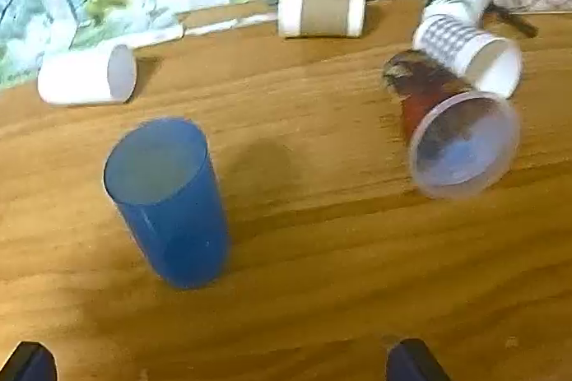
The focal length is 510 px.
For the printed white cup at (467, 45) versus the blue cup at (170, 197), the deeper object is the printed white cup.
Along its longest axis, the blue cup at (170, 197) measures 11.5 centimeters.
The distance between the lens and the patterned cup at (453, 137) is 34.4 centimeters.
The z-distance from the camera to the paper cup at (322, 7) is 46.9 centimeters.
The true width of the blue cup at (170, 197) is 5.9 centimeters.
